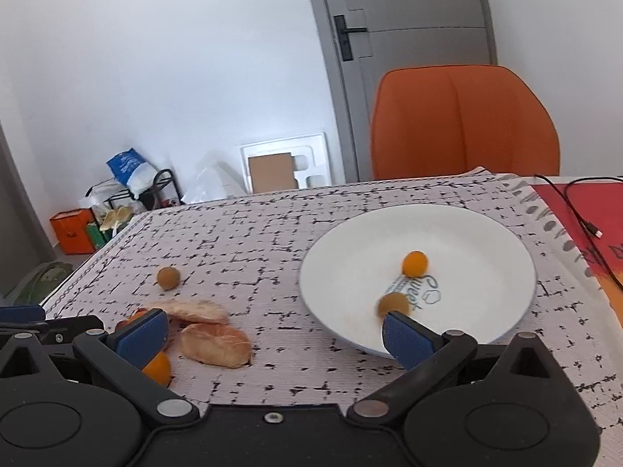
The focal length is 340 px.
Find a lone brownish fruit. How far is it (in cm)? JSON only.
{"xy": [168, 277], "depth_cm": 36.1}
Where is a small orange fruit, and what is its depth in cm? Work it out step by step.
Location: (415, 262)
Edges: (415, 250), (415, 278)
Span in the image = 278 − 250 = 28 px
Actual span ≈ 2.5 cm
Distance from the camera = focal length × actual span ÷ span in the image = 340 × 2.5 ÷ 28 = 30.4 cm
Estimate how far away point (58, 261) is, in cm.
235.4
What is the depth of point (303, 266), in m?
0.29
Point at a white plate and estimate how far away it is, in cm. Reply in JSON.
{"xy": [487, 245], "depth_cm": 26.9}
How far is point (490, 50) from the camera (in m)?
1.21
